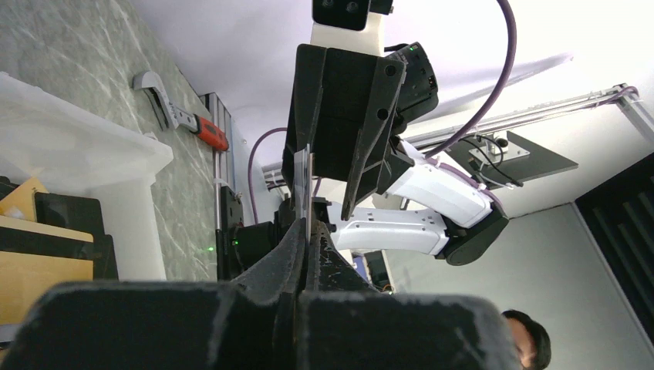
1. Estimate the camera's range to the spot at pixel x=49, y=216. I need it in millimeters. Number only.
201
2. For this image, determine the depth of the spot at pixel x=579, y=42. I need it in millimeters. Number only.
793
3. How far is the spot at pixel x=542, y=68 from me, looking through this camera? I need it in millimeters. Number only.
848
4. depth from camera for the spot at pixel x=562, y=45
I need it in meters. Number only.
0.785
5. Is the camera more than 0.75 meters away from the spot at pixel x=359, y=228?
nope
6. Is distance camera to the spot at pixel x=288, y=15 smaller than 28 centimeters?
nope
